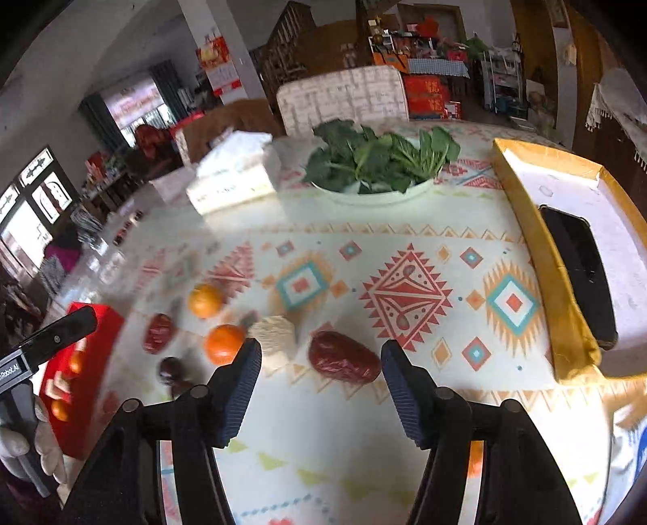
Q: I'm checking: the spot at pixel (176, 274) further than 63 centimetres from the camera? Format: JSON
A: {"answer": false}
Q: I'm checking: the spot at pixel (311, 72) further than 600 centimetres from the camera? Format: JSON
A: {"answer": false}
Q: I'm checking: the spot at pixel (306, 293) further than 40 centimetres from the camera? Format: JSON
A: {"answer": false}
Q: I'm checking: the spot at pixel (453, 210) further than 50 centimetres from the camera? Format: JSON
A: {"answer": false}
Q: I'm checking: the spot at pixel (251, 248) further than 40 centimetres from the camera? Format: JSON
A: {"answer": false}
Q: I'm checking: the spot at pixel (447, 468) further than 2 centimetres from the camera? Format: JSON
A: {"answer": true}
